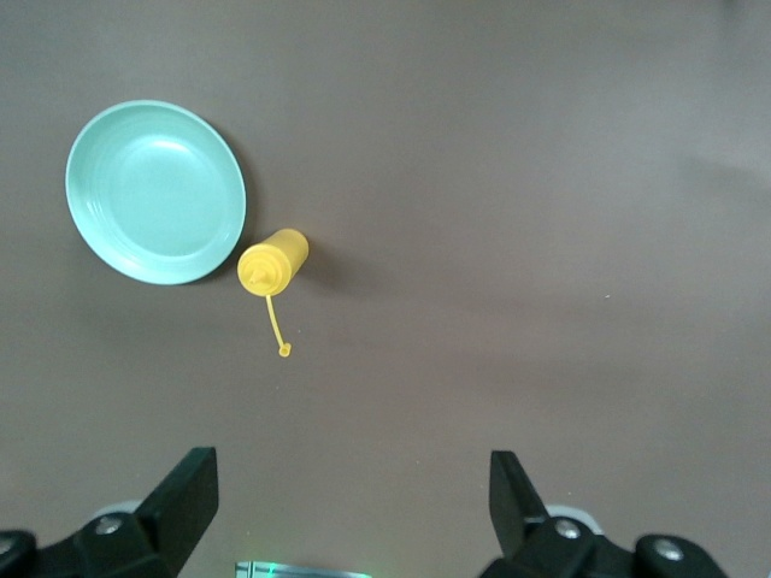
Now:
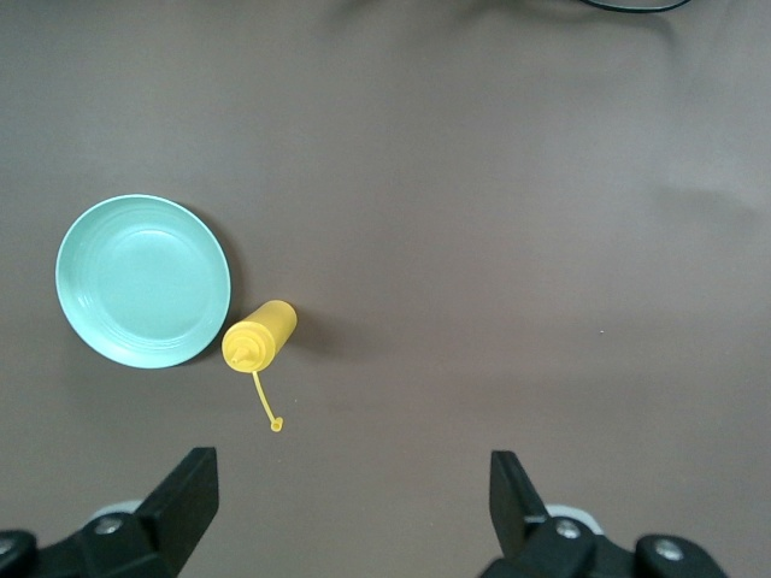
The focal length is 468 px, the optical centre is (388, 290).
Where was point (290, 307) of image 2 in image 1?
[304, 237]
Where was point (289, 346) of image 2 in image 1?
[299, 275]
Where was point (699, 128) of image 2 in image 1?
[740, 98]
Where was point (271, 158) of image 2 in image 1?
[298, 79]
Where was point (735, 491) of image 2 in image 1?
[705, 457]
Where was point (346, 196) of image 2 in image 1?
[372, 129]
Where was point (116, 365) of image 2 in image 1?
[123, 277]
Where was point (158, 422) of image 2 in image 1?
[161, 337]
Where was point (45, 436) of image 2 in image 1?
[47, 340]
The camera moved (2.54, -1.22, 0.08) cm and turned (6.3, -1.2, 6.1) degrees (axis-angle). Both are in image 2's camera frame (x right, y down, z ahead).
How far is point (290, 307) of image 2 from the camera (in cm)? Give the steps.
Same point in image 1: (304, 237)
Lens distortion: small
Corrected for the turn = (304, 237) rotated by (-6.3, 1.2, -6.1) degrees = (312, 297)
Parallax in x = 312 - 290 = 22 px
Pixels from centre = 312 - 388 = -76 px
Depth = (focal length * move right - pixels from centre * move ahead) / parallax = (468 * 2.54 - (-76) * 0.08) / 22 = (1188.72 - (-6.08)) / 22 = 1194.8 / 22 = 54.3 cm
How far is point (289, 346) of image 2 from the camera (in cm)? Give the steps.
Same point in image 1: (299, 275)
Lens distortion: small
Corrected for the turn = (299, 275) rotated by (-6.3, 1.2, -6.1) degrees = (310, 335)
Parallax in x = 310 - 289 = 21 px
Pixels from centre = 310 - 388 = -78 px
Depth = (focal length * move right - pixels from centre * move ahead) / parallax = (468 * 2.54 - (-78) * 0.08) / 21 = (1188.72 - (-6.24)) / 21 = 1194.96 / 21 = 56.9 cm
